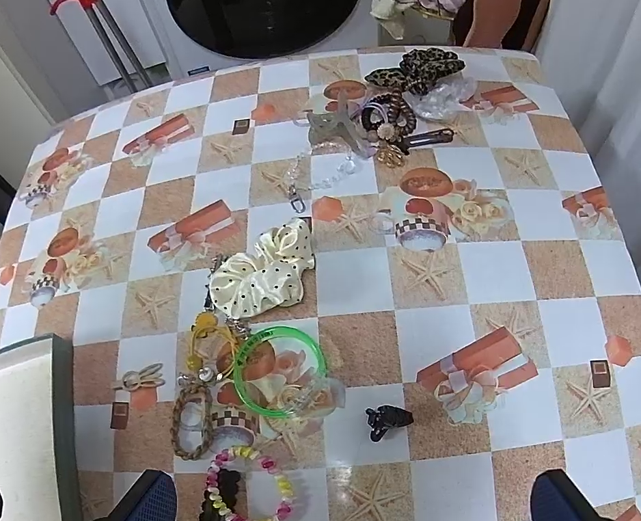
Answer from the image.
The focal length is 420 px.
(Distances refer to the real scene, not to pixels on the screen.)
Please give distance of the point at 583,210 from the point at 307,377.
335 mm
Looking at this photo, what's the depth of the point at 307,377?
336 mm
Which has the larger depth value, the point at 583,210 or the point at 570,31?
The point at 570,31
Taking depth into account, what's the distance between the point at 189,132 and the point at 395,153?
255 mm
